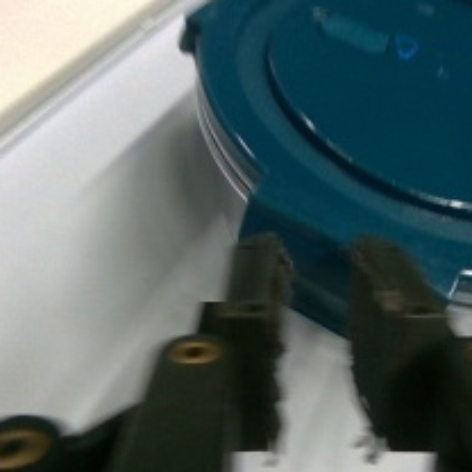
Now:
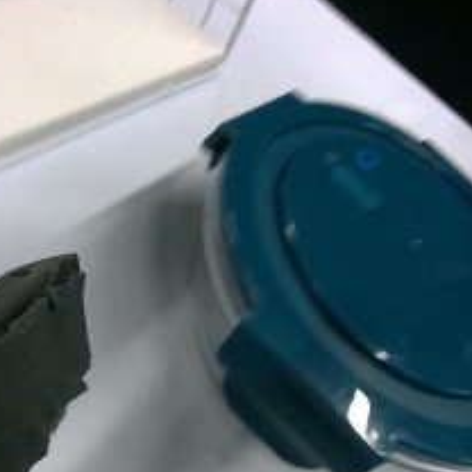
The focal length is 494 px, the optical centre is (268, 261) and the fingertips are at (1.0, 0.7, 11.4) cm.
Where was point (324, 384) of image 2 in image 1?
[359, 239]
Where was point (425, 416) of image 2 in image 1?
out of view
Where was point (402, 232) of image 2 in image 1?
[422, 64]
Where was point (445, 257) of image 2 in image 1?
out of view
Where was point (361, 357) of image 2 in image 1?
[402, 203]
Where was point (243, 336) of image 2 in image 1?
[256, 212]
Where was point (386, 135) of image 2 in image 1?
out of view
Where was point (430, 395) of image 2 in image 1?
out of view
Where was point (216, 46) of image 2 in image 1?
out of view
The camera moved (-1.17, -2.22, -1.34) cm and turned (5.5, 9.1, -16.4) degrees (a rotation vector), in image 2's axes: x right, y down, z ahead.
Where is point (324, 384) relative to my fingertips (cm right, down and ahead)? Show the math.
In image 1: (359, 239)
Lens distortion: small
Without the rotation = (359, 239) rotated by (-5.5, -9.1, 16.4) degrees = (276, 301)
Shift in y = 301 - 384 = -83 px
Pixels from centre = 301 - 261 = 40 px
Depth = (focal length * move down - pixels from centre * move ahead) / shift = (494 * (-2.22) - 40 * (-1.34)) / (-83) = (-1096.68 - (-53.6)) / (-83) = -1043.08 / (-83) = 12.6 cm
Right of the camera = (x - centre x) * depth / focal length = (324 - 268) * 12.6 / 494 = 1.4 cm
Down from the camera = (y - centre y) * depth / focal length = (384 - 261) * 12.6 / 494 = 3.1 cm
Offset = (right, down, depth) - fingertips = (1.4, 3.1, 12.6) - (1.0, 0.7, 11.4) = (0.4, 2.4, 1.2) cm
Is that point where the fingertips would close? no
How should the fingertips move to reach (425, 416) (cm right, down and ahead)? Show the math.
In image 1: out of view, so can't triangulate
Depth by eye ~ 13.2 cm
Right of the camera = (x - centre x) * depth / focal length = (425 - 268) * 13.2 / 494 = 4.2 cm
Down from the camera = (y - centre y) * depth / focal length = (416 - 261) * 13.2 / 494 = 4.1 cm
Offset = (right, down, depth) - fingertips = (4.2, 4.1, 13.2) - (1.0, 0.7, 11.4) = (3.2, 3.4, 1.8) cm
Is that point where the fingertips would close? no
